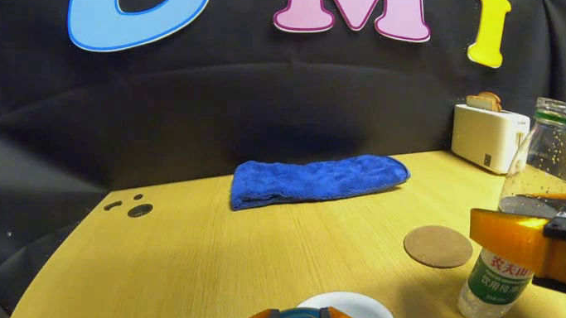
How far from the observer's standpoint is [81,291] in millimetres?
229

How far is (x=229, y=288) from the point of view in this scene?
0.250 metres

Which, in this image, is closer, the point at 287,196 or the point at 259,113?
the point at 287,196

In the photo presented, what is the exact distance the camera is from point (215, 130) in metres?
0.522

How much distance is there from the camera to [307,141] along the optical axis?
1.857 ft

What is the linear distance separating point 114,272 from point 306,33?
0.541 metres

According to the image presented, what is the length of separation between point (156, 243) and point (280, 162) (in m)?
0.328

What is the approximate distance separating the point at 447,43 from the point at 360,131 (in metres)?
0.337

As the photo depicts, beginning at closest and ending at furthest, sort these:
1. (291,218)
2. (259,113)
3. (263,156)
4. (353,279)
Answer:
(353,279)
(291,218)
(259,113)
(263,156)

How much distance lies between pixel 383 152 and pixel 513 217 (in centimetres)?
50.4

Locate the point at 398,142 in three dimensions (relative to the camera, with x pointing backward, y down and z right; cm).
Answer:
(-60.4, -5.4, 27.9)

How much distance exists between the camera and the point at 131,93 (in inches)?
17.35

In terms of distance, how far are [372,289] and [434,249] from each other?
4.30 inches

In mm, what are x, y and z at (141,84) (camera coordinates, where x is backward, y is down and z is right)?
(-437, -168, -267)

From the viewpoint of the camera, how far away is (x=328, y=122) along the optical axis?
0.552 metres

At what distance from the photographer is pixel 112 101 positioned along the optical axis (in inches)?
17.24

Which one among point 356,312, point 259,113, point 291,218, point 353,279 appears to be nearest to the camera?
point 356,312

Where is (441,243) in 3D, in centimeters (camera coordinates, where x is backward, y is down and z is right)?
(-28.0, 11.7, 20.4)

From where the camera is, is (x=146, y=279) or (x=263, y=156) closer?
(x=146, y=279)

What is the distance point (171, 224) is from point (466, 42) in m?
0.793

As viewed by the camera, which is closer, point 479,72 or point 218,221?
point 218,221

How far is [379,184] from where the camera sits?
43.9 centimetres

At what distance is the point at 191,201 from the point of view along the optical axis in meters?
0.487
